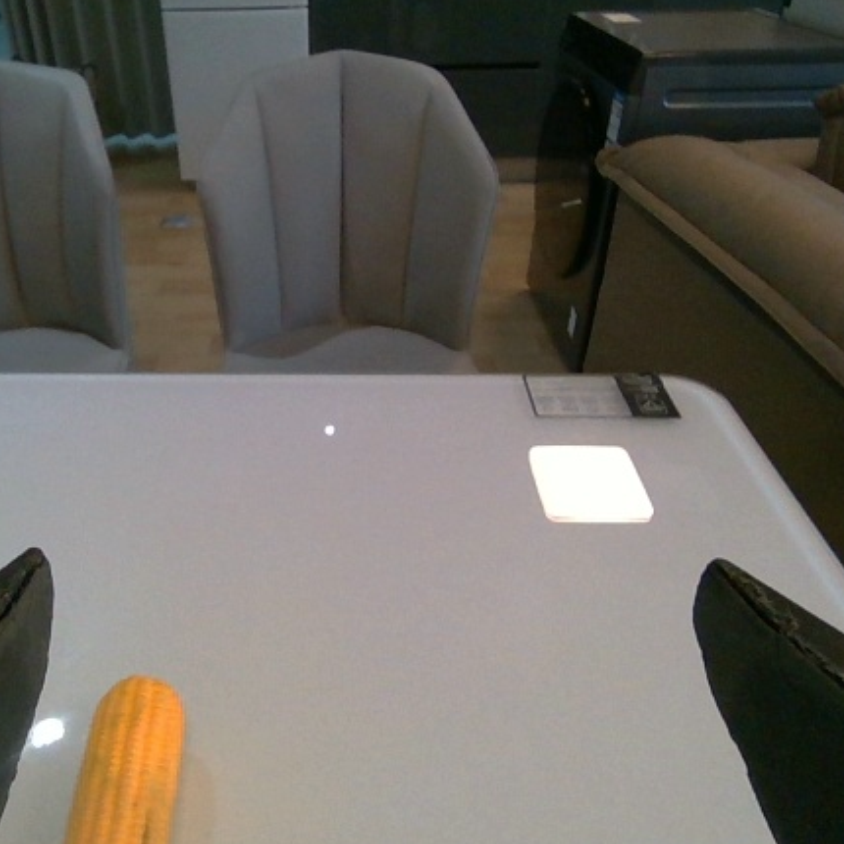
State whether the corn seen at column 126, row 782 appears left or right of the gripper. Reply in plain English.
Should be left.
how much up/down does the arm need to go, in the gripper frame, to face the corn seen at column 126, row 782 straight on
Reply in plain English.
Jog 273 mm down.
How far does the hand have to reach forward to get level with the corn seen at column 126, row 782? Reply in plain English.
About 157 mm, forward only.
